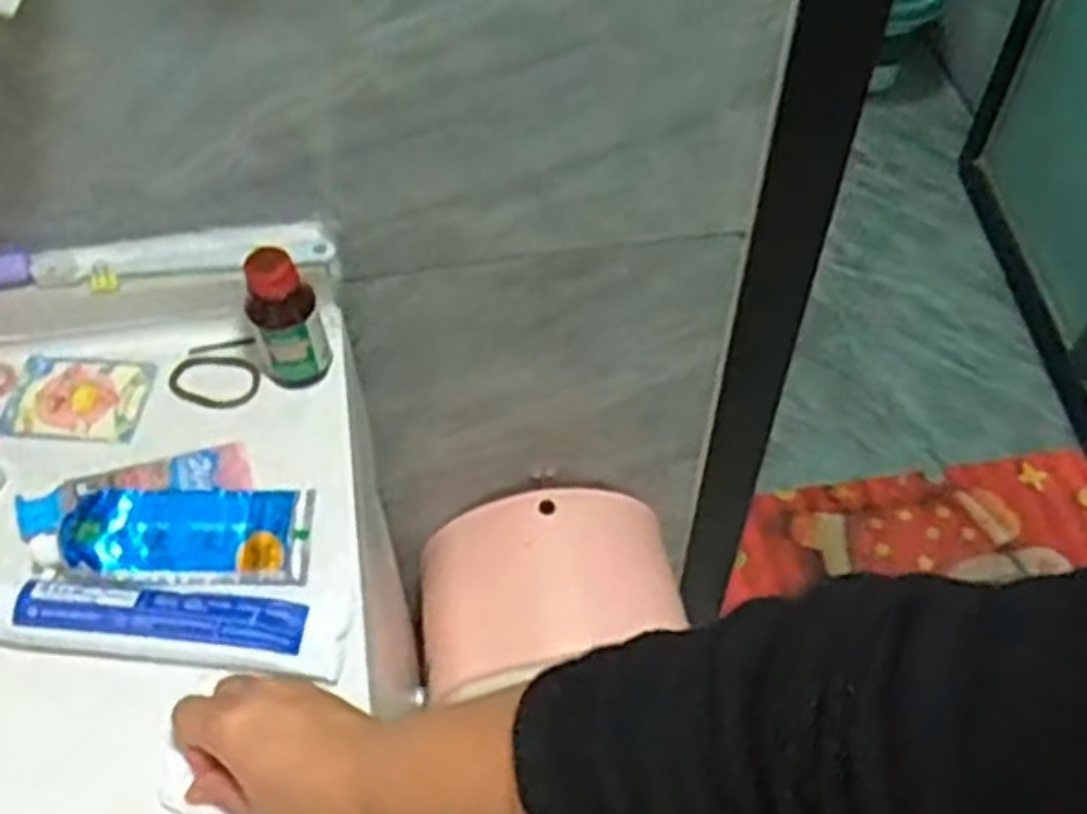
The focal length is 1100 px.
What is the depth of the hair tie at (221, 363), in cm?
71.9
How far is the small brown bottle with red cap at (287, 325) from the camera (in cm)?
68.4
